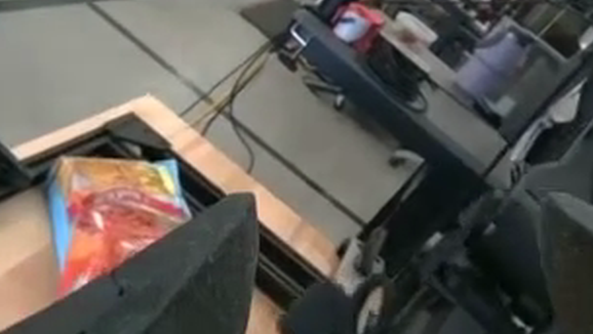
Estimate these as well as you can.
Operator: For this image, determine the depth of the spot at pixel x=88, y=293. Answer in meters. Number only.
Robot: 0.073
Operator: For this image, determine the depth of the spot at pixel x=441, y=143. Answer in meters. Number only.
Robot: 0.995
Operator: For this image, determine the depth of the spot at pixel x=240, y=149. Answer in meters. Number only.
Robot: 2.849
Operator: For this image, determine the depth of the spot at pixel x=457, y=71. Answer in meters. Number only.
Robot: 1.434
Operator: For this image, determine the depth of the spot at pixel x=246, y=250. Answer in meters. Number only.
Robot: 0.097
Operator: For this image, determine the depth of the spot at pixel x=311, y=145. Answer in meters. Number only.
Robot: 3.329
